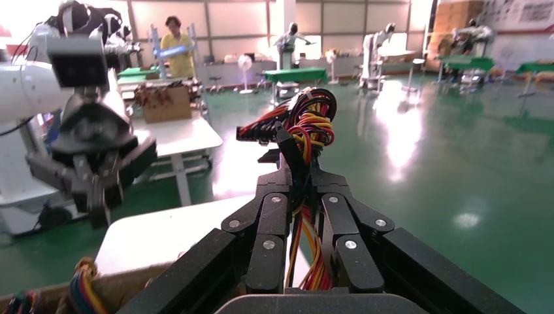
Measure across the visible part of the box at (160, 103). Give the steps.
Real size ≈ 38.7 cm
Edges: (141, 106), (189, 101)
Apparent size = √((189 - 141)² + (106 - 101)²) = 48 px
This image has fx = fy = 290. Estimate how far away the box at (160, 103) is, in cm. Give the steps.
Distance from the camera = focal length × real size / apparent size = 290 × 38.7 / 48 = 233.8 cm
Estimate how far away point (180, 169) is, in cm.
185.4
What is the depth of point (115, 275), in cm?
40.9
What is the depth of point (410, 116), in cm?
429.2
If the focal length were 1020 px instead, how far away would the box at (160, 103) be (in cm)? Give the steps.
Distance from the camera = focal length × real size / apparent size = 1020 × 38.7 / 48 = 822.4 cm
